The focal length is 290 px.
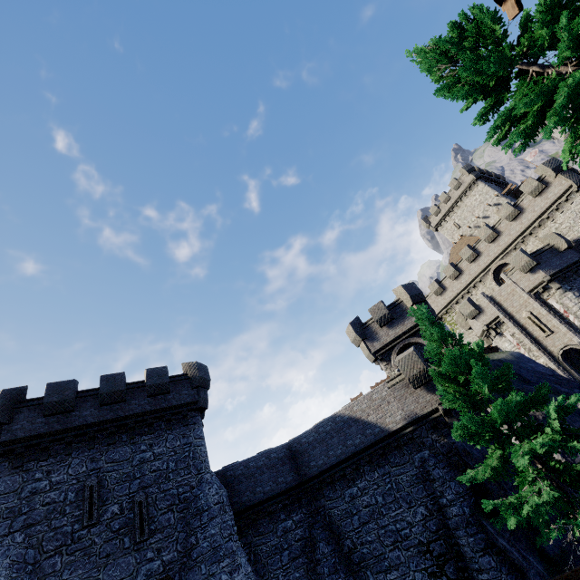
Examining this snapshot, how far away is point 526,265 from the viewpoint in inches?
1061

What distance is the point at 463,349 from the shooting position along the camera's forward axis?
11.7m

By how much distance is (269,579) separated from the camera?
1630 cm

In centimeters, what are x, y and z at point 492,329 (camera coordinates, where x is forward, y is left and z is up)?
(3022, -2111, -411)

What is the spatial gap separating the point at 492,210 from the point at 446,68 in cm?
4057

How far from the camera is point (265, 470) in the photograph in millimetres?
19312

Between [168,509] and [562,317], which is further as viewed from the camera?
[562,317]

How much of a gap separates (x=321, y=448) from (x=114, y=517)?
11.8 meters

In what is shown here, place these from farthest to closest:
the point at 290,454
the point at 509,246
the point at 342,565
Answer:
1. the point at 509,246
2. the point at 290,454
3. the point at 342,565

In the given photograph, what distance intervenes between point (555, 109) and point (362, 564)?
74.2 ft

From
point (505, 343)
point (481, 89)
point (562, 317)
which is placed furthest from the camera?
point (505, 343)

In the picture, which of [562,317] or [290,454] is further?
[562,317]

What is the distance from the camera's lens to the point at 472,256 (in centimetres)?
3516

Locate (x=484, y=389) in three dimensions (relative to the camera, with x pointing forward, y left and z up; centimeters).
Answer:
(1092, -732, -374)

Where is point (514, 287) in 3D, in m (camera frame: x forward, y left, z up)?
(28.36, -21.93, 0.22)

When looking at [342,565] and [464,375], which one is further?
[342,565]

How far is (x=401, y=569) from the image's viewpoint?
15.2 meters

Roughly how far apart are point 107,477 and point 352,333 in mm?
18794

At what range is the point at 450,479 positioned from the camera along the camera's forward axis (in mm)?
14742

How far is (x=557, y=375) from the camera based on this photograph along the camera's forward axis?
57.2 feet

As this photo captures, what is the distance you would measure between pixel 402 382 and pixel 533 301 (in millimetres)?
18886

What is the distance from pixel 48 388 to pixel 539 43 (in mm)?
26493

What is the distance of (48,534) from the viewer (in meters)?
13.3
